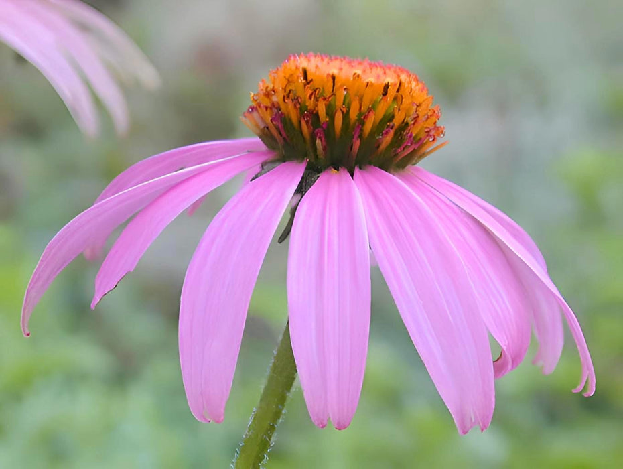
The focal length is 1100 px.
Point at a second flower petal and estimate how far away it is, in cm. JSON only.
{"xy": [329, 297], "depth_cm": 15.7}
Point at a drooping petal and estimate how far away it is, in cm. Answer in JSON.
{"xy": [431, 296], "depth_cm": 16.1}
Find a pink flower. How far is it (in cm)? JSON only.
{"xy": [331, 243], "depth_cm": 16.5}
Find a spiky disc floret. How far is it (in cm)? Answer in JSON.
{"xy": [344, 114], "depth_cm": 19.5}
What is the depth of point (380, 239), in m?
0.170
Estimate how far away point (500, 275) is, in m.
0.178
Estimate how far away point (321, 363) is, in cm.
15.2
